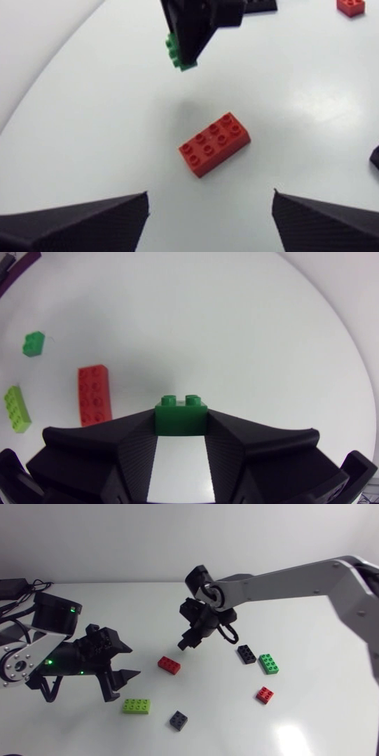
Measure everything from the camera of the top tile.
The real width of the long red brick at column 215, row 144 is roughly 4 cm.
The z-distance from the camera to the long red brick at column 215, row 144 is 24 cm.
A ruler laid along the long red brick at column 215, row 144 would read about 6 cm.
